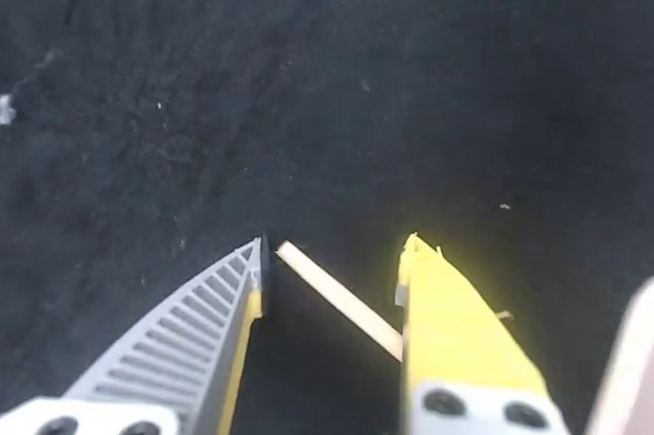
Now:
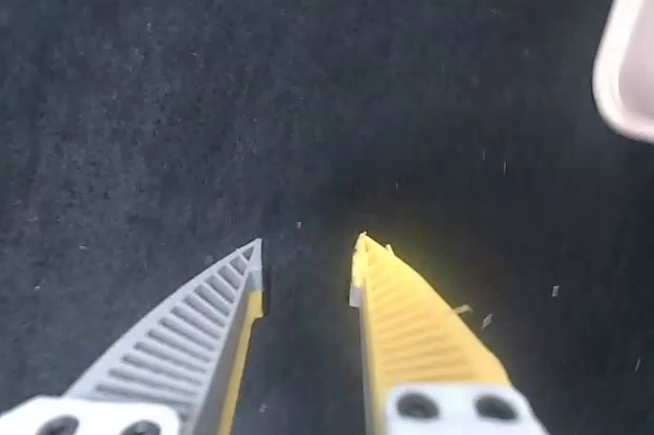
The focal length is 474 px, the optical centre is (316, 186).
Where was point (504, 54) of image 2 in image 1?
hidden
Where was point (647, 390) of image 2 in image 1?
out of view
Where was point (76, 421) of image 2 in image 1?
on the gripper
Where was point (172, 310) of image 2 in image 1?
on the gripper
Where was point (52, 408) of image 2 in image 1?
on the gripper
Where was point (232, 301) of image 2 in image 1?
on the gripper
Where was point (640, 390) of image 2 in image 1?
out of view
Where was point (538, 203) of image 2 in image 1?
out of view
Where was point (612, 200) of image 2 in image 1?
out of view
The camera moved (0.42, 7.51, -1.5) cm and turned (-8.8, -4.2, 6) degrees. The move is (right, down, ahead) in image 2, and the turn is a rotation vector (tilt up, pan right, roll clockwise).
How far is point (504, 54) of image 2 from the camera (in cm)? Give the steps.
Match in image 1: hidden, so can't triangulate
Depth ≈ 15.2 cm
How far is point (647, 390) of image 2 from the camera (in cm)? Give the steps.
Match in image 1: out of view, so can't triangulate
Depth ≈ 17.9 cm
